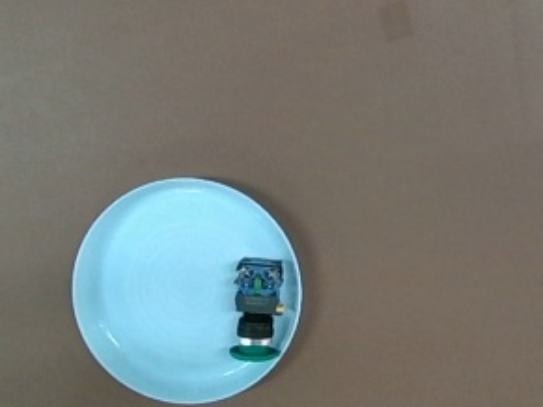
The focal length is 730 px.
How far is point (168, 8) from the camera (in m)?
0.586
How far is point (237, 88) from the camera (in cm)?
59.0
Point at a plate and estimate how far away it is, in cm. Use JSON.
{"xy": [155, 262], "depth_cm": 59.7}
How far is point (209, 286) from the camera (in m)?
0.598
